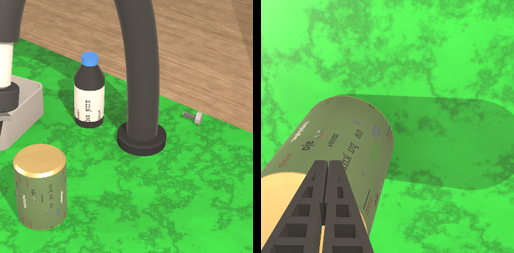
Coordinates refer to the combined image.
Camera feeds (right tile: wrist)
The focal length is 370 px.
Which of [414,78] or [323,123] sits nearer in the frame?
[323,123]

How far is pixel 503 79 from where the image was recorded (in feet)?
0.84

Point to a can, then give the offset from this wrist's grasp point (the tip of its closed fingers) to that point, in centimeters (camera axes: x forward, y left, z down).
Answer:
(327, 140), offset (6.6, 1.2, -1.1)

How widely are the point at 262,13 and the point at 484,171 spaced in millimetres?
204

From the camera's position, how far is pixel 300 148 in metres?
0.21

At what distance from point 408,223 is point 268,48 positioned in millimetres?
188

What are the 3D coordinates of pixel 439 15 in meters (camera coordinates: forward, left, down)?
(0.242, -0.033, -0.072)

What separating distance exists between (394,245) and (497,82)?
0.585ft

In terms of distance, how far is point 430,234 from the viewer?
0.33 meters

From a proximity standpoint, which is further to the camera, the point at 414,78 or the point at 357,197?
the point at 414,78

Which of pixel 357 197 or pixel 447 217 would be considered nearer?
pixel 357 197

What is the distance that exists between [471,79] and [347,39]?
0.297 ft

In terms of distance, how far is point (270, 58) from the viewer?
0.27 m

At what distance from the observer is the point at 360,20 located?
251 millimetres

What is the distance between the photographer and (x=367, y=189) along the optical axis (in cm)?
20.8

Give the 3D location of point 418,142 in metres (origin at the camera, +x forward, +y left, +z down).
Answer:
(0.288, -0.024, 0.012)

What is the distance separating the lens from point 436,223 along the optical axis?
1.058ft

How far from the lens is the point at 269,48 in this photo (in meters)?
0.27
